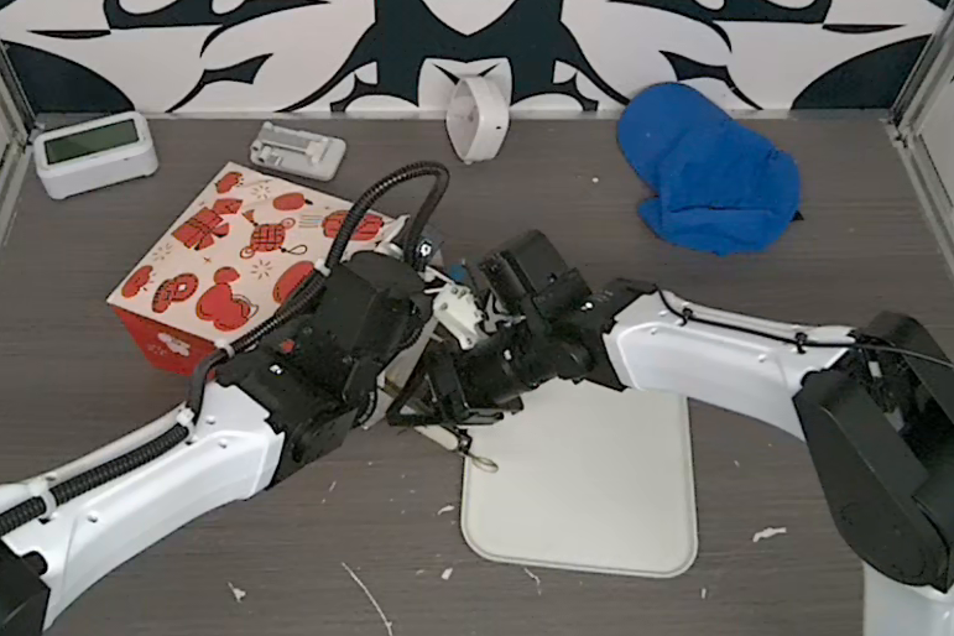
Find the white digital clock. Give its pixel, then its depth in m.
(69, 161), 1.122 m
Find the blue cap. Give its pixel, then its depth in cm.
(719, 183), 114.7 cm
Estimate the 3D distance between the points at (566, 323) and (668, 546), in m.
0.288
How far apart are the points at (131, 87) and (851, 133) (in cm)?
95.2
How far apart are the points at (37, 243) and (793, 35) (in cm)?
97.8
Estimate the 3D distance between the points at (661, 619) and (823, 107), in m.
0.733
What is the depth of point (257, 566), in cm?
86.4
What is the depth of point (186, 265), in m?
0.934
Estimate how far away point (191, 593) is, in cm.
85.2
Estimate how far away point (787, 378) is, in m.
0.550
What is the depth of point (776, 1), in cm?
116.1
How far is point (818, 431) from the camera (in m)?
0.521
